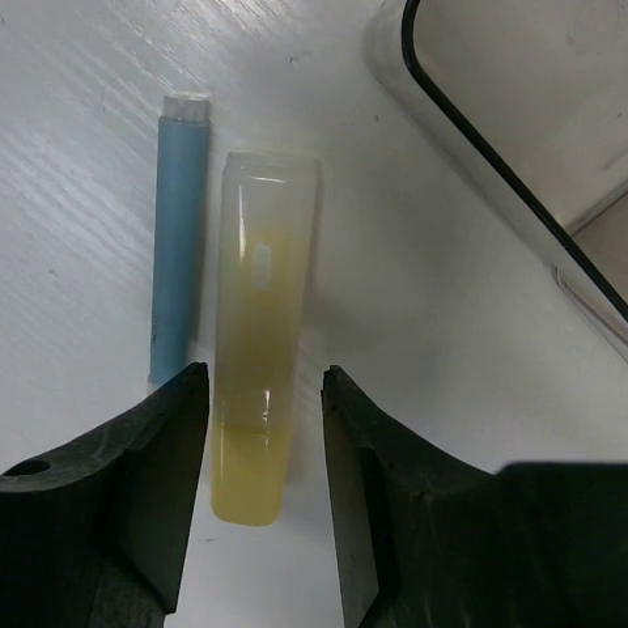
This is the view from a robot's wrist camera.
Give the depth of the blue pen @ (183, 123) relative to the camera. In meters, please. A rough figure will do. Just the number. 0.12
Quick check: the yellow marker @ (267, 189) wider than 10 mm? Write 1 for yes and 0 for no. 1
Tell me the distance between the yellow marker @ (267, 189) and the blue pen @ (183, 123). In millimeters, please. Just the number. 26
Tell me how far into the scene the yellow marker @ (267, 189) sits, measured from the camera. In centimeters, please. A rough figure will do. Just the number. 13
